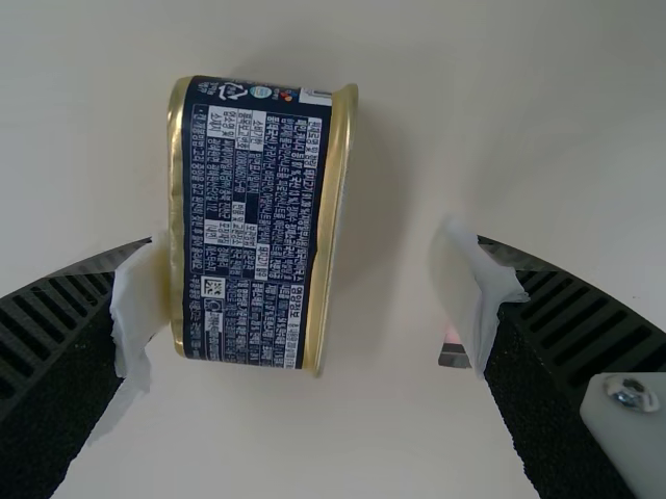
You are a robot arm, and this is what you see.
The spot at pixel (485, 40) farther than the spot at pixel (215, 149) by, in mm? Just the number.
53
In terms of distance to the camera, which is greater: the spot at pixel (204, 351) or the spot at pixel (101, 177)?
spot at pixel (101, 177)
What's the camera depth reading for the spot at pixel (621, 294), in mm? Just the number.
204
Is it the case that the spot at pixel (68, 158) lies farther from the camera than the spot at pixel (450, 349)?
no
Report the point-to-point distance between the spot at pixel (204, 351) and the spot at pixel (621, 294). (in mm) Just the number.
201
